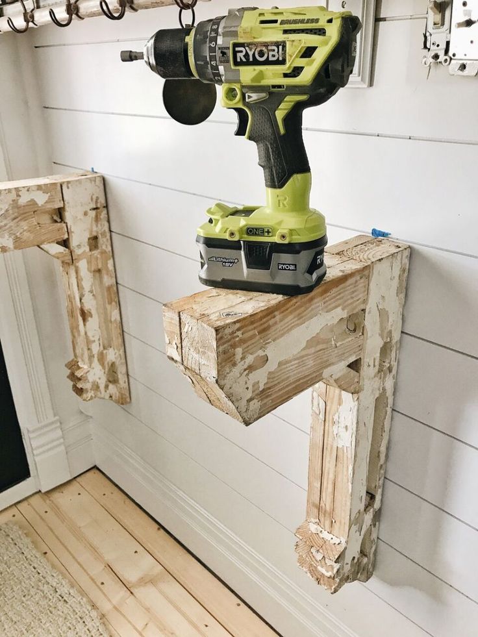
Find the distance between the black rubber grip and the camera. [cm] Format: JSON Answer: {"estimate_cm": 73.2}
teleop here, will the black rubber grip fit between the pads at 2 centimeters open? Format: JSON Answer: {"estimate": false}
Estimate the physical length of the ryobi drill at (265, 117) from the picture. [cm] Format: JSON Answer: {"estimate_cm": 24.5}
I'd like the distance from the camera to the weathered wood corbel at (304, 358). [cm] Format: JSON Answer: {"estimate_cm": 76.2}
